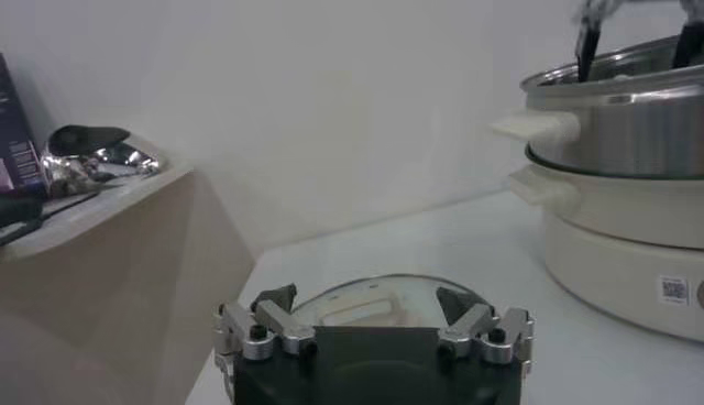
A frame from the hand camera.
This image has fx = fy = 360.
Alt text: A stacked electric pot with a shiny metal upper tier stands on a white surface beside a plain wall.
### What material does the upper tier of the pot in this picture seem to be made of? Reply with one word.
Metal

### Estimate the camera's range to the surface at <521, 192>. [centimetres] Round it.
35 centimeters

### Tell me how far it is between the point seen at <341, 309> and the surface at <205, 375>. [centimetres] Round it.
20 centimeters

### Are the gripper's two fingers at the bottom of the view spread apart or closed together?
Spread apart

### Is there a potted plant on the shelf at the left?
No, there isn't one.

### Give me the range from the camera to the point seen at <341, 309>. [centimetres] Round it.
35 centimeters

